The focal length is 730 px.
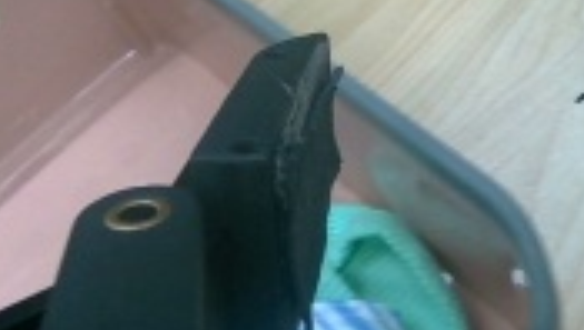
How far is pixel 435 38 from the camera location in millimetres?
295

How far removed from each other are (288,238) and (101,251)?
1.9 centimetres

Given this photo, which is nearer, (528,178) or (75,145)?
(528,178)

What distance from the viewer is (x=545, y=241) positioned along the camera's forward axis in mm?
235

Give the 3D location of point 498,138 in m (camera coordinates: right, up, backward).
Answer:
(0.077, 0.010, -0.261)

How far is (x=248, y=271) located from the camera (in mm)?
83

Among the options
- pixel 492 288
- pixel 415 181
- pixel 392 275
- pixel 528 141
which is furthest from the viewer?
pixel 528 141

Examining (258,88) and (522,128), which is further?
(522,128)

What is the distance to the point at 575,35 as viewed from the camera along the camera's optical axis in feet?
0.88

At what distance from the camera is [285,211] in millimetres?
81

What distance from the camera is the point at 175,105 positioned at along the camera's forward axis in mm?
327

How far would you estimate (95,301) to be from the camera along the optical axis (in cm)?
6.7

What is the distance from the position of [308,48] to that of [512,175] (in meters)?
0.17

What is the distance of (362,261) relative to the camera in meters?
0.24

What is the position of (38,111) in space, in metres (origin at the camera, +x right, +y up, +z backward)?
(-0.109, 0.024, -0.342)

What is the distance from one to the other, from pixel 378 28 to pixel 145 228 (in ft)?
0.82

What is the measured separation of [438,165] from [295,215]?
89mm

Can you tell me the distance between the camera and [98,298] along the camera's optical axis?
68mm

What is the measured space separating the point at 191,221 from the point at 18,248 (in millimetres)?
265

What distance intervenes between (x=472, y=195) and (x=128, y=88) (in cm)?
22.0

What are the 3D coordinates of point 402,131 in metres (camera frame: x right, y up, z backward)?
(0.027, 0.008, -0.173)

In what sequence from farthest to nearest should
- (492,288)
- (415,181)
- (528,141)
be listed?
(528,141) > (492,288) > (415,181)

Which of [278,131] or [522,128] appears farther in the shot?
[522,128]
